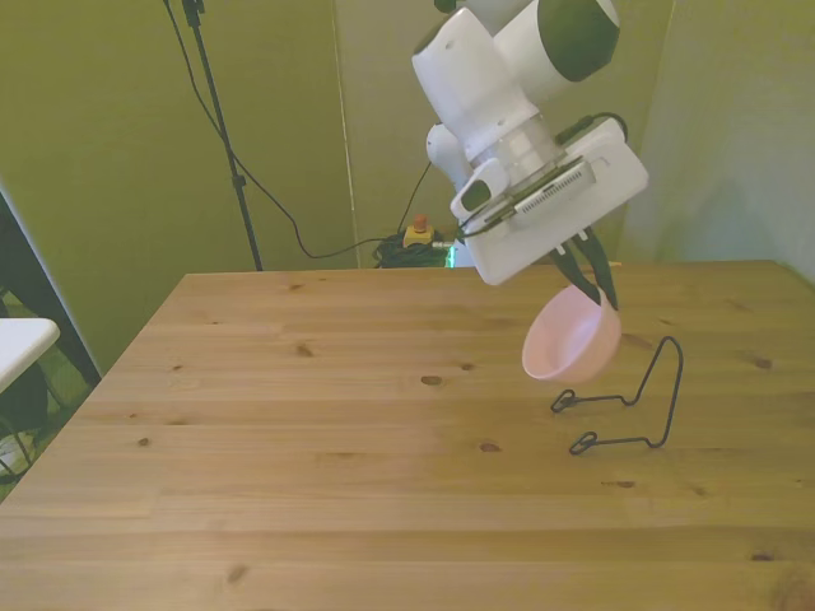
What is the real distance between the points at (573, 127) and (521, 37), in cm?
10.6
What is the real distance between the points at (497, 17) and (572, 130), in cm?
29.3
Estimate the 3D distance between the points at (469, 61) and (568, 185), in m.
0.157
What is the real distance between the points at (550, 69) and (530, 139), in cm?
8.9
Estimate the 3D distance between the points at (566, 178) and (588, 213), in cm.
4.3
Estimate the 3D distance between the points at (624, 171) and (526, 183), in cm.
10.0
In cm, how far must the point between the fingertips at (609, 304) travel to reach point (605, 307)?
1.3
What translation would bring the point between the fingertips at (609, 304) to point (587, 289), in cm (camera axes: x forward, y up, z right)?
-1.3, 1.7, -2.9
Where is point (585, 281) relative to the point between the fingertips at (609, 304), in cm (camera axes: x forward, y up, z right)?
-1.4, 2.5, -3.2
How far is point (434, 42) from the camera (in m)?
0.481
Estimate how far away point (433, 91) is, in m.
0.501
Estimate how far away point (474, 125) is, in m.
0.496
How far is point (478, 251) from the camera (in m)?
0.536
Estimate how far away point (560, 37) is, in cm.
49.0
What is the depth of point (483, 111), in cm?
48.7
